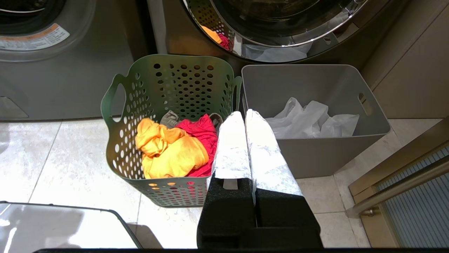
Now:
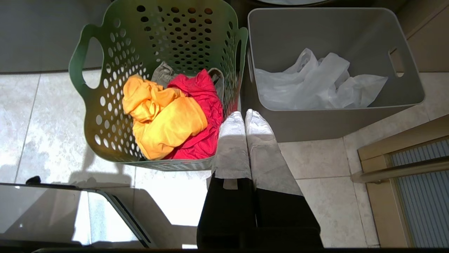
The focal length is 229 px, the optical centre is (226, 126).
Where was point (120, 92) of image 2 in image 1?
[134, 130]
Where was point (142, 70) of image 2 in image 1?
[152, 116]
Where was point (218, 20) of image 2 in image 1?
[218, 74]
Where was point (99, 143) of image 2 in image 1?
[115, 167]
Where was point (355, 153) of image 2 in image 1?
[346, 189]
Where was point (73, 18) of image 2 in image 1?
[101, 73]
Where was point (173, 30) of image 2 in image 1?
[181, 83]
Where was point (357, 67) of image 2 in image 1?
[335, 111]
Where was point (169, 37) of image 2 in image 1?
[177, 89]
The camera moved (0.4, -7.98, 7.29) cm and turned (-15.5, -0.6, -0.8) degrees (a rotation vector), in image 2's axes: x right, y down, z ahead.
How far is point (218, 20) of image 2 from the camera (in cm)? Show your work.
In image 1: (218, 74)
Lens distortion: small
With the camera's turn undone = (218, 74) rotated by (15.5, 0.6, 0.8) degrees = (221, 3)
Parallax in y = 3 - 20 = -17 px
Pixels from centre = 3 - 126 = -123 px
Depth = (focal length × move down - pixels from centre × move ahead) / parallax = (229 × (-7.98) - (-123) × 7.29) / (-17) = (-1827.42 - (-896.67)) / (-17) = -930.75 / (-17) = 54.8 cm
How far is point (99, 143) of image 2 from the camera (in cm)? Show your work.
In image 1: (115, 167)
Lens distortion: small
With the camera's turn undone = (115, 167) rotated by (15.5, 0.6, 0.8) degrees = (119, 103)
Parallax in y = 103 - 143 = -40 px
Pixels from centre = 103 - 126 = -23 px
Depth = (focal length × move down - pixels from centre × move ahead) / parallax = (229 × (-7.98) - (-23) × 7.29) / (-40) = (-1827.42 - (-167.67)) / (-40) = -1659.75 / (-40) = 41.5 cm
